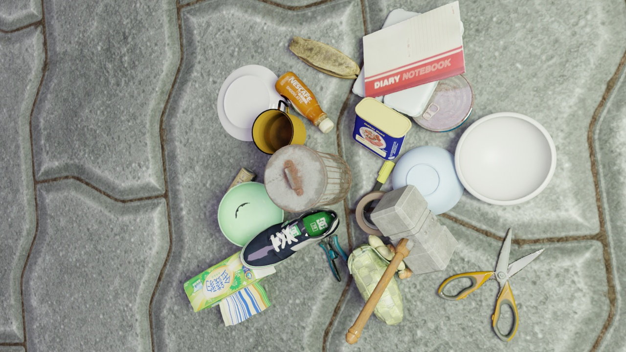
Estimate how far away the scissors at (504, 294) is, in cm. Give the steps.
Edge pixels: (544, 249), (491, 324)
Real span parallel to the image plane ≈ 18.1 cm
Span in pixels = √((544 − 491)² + (324 − 249)²) = 92 px
Focal length ≈ 450 px
Distance = focal length × real span ÷ span in pixels = 450 × 18.1 ÷ 92 = 88.5 cm
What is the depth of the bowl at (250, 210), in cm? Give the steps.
Edge pixels: (220, 229), (269, 197)
Real span parallel to the image plane ≈ 13.7 cm
Span in pixels = √((269 − 220)² + (229 − 197)²) = 59 px
Distance = focal length × real span ÷ span in pixels = 450 × 13.7 ÷ 59 = 104.5 cm
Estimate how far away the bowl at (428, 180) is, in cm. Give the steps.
Edge pixels: (400, 157), (462, 195)
Real span parallel to the image plane ≈ 14.8 cm
Span in pixels = √((462 − 400)² + (195 − 157)²) = 73 px
Distance = focal length × real span ÷ span in pixels = 450 × 14.8 ÷ 73 = 91.2 cm
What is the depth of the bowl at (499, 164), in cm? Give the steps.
Edge pixels: (454, 158), (556, 158)
Real span parallel to the image plane ≈ 19.8 cm
Span in pixels = 556 − 454 = 102 px
Distance = focal length × real span ÷ span in pixels = 450 × 19.8 ÷ 102 = 87.4 cm
